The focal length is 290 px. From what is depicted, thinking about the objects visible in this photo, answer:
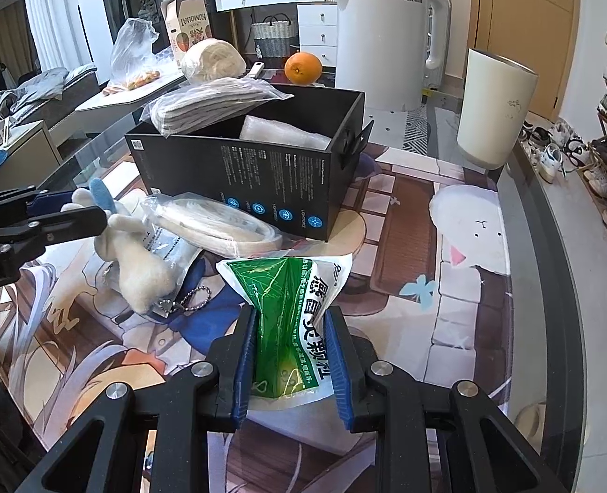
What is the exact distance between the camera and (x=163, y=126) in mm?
182

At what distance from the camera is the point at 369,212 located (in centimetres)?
22.8

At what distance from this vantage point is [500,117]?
0.226 meters

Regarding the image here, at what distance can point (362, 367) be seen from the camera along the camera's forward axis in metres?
0.082

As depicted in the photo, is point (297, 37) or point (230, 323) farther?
point (297, 37)

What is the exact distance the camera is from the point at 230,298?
178 millimetres

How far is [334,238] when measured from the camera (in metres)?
0.210

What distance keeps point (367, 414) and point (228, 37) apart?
8.366 feet

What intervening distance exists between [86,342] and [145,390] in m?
0.137

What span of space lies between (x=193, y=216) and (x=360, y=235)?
118mm

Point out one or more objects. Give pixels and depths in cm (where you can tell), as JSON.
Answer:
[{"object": "white cup", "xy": [495, 112], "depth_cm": 22.5}, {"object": "white kettle", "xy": [390, 37], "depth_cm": 29.8}, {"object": "plush toy", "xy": [137, 267], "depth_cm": 14.8}, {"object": "ball chain", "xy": [183, 302]}]

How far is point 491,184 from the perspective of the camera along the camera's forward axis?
256 mm

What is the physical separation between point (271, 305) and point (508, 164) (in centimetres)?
34.8

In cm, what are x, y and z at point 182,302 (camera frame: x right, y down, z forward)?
(-7.9, 3.7, 17.6)

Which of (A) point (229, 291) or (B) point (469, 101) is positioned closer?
(A) point (229, 291)

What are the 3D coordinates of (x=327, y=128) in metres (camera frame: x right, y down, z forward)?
(0.024, -0.112, 0.257)

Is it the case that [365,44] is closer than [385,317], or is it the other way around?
[385,317]

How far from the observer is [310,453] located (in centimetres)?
11.6
